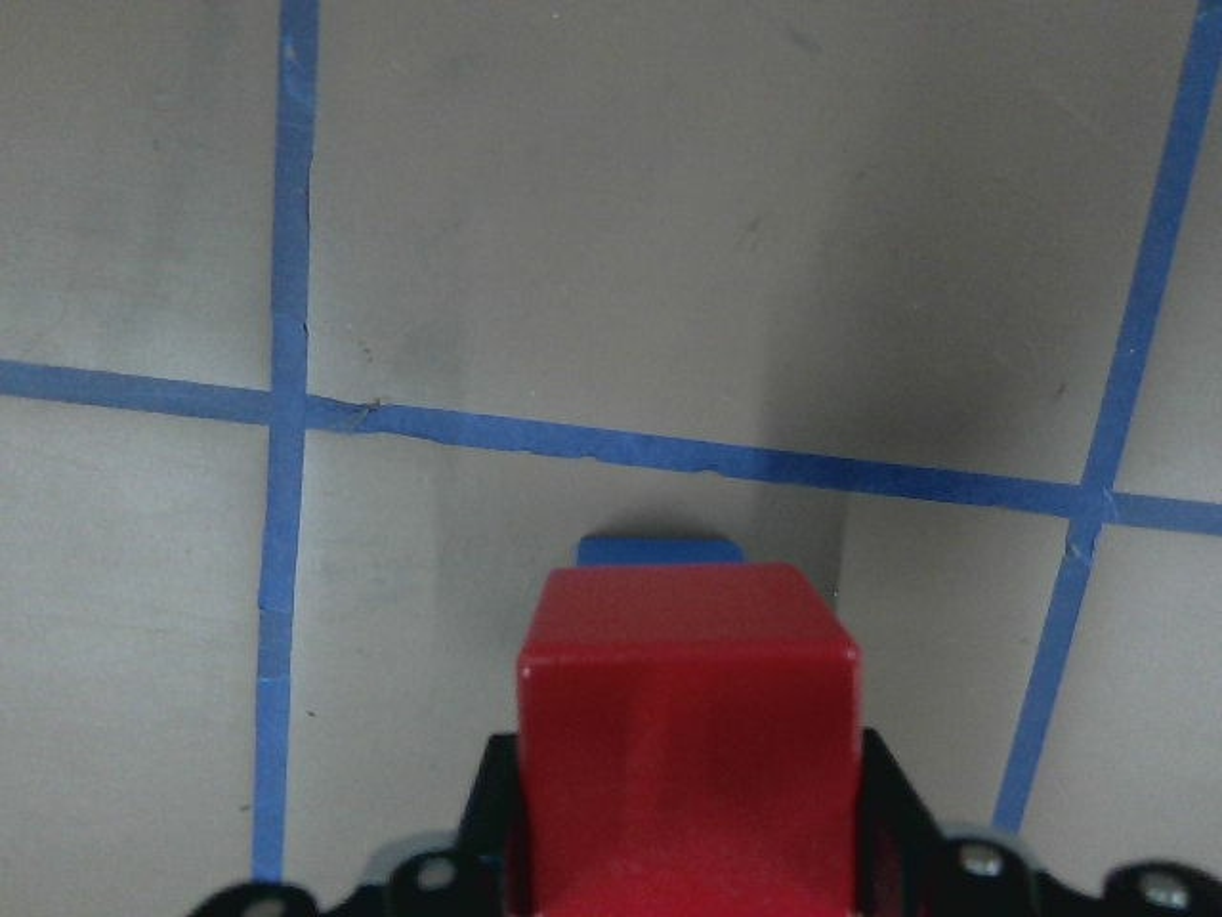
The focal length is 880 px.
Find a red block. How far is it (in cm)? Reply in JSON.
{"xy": [690, 746], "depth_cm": 12.5}
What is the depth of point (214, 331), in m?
0.245
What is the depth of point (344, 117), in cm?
23.3
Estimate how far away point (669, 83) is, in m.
0.233
